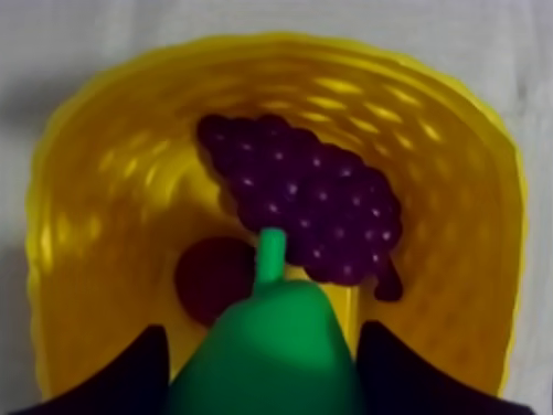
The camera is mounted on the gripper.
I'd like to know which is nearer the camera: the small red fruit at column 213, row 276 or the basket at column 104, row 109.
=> the basket
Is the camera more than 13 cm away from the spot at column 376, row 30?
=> yes
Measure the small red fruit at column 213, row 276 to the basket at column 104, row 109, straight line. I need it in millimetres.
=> 103 mm
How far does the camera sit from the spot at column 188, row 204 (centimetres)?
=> 22.6 cm
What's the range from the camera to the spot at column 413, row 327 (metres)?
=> 0.211 m
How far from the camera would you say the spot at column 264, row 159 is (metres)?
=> 0.203 m
